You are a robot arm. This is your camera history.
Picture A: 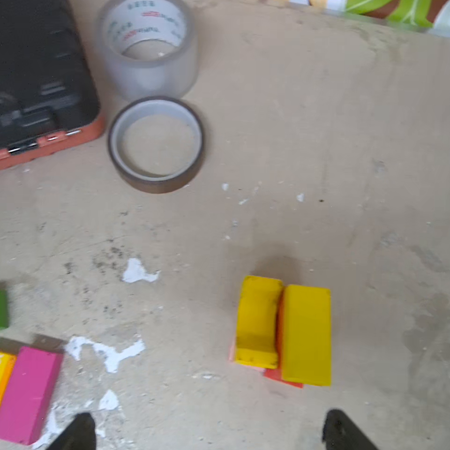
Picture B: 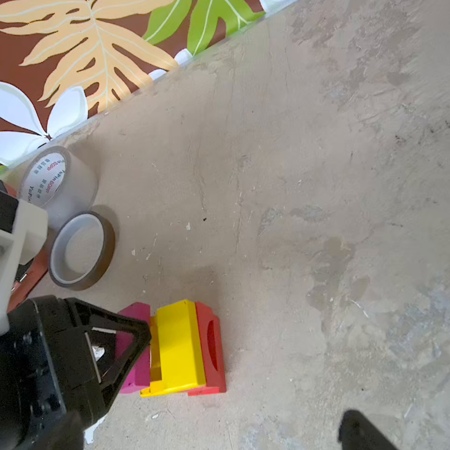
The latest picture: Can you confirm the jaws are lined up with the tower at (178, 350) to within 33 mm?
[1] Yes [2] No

2

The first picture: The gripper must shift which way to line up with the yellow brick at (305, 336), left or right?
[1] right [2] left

1

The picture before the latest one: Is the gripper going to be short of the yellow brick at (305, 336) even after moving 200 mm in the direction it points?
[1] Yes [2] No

2

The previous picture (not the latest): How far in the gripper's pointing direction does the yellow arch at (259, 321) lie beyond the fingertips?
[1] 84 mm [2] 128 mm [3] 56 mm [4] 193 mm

2

